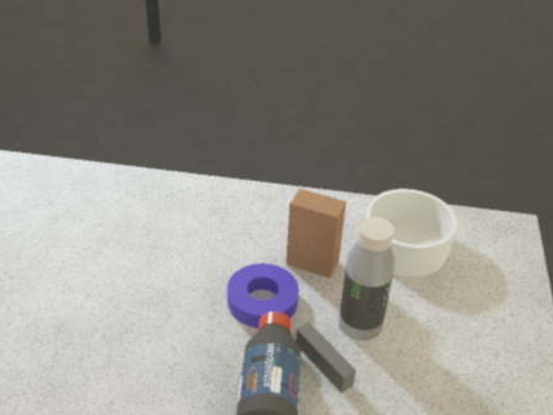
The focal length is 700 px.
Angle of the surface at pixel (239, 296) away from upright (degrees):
89 degrees
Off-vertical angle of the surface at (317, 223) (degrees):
0 degrees
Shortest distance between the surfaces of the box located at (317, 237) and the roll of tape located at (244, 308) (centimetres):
2.2 cm
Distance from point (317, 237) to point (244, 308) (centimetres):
10.4 cm
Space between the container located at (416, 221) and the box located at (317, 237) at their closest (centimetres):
3.1 cm
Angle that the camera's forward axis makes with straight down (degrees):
50 degrees
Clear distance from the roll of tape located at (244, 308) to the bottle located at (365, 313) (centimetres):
4.2 cm
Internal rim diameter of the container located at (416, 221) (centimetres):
8.6 cm
